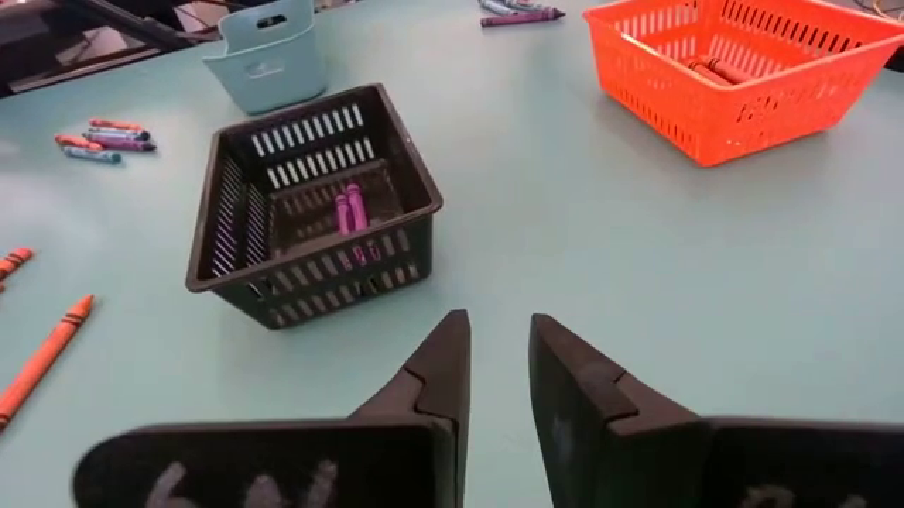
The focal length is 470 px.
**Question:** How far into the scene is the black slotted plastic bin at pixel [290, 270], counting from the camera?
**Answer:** I'd estimate 7.8 inches.

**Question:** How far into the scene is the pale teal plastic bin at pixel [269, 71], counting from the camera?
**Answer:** I'd estimate 16.1 inches.

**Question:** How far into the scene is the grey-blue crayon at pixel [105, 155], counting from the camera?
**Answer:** I'd estimate 16.3 inches.

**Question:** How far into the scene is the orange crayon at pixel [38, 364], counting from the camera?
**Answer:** I'd estimate 9.4 inches.

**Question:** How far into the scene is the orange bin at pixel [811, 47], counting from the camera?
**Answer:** I'd estimate 11.0 inches.

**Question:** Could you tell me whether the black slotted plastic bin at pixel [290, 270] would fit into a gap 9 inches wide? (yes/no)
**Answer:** Yes

